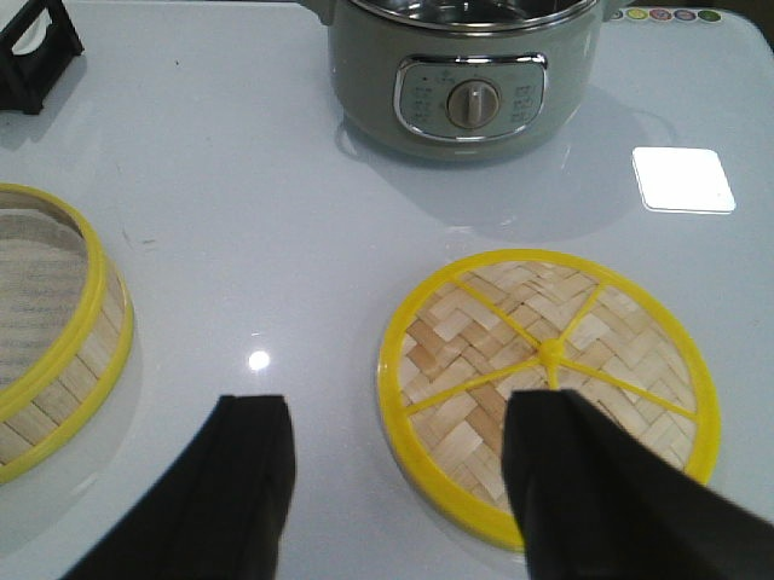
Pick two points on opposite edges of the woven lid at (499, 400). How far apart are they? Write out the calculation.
Real size ≈ 22.0 cm
Endpoints: (389, 440), (686, 333)
Size in pixels = √((686 − 389)² + (440 − 333)²) = 316 px
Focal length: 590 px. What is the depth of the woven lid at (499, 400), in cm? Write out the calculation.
Depth = focal length × real size ÷ size in pixels = 590 × 22.0 ÷ 316 = 41.1 cm
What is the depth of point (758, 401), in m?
0.408
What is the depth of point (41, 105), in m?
0.612
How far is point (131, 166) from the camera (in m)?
0.561
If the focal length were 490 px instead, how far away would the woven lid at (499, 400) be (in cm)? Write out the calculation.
Depth = focal length × real size ÷ size in pixels = 490 × 22.0 ÷ 316 = 34.1 cm
